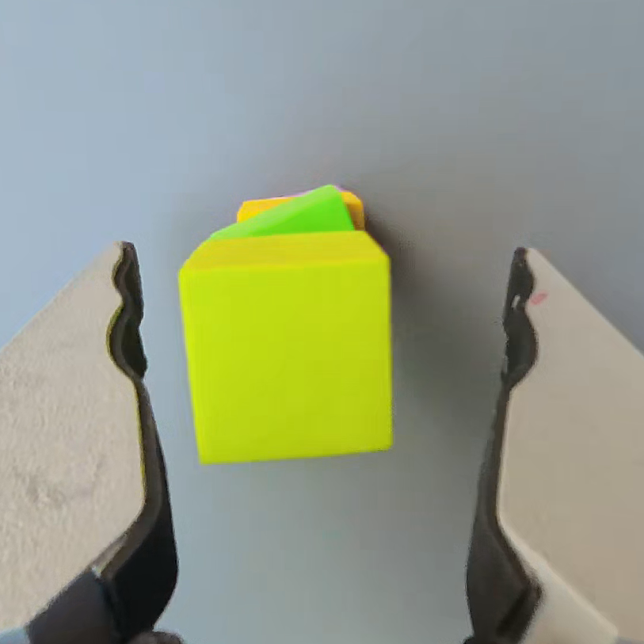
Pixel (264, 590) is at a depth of 20.8 centimeters.
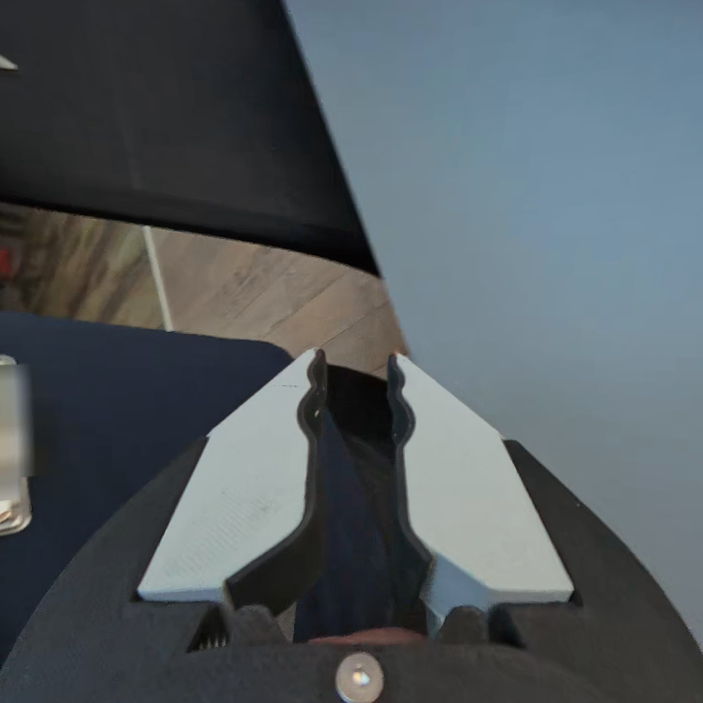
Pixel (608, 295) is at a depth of 19.2 centimeters.
